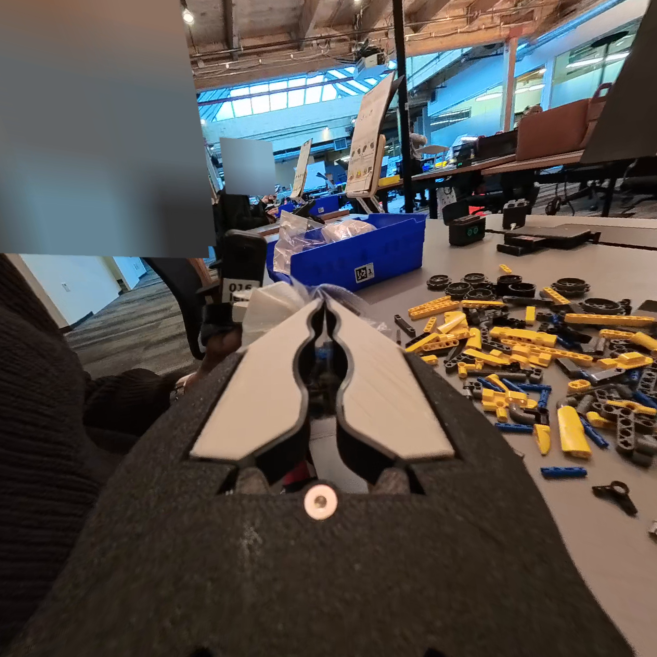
Prompt: I need to know if the blue bin at 355,252 is closer than 0.8 m to the camera. Yes or no?
Response: Yes

Prompt: Depth check: is the spot at 502,182 in front of the spot at 17,430 from the camera's point of view? Yes or no?
Response: No

Prompt: Range to the spot at 382,1? [m] Number only.
Response: 4.39

Prompt: Find out if the spot at 89,335 is farther than 7 m from the camera
Yes or no?
Response: No

Prompt: Work out how far the spot at 379,360 is from the camera's viewpoint. [m] Number only.
Response: 0.09

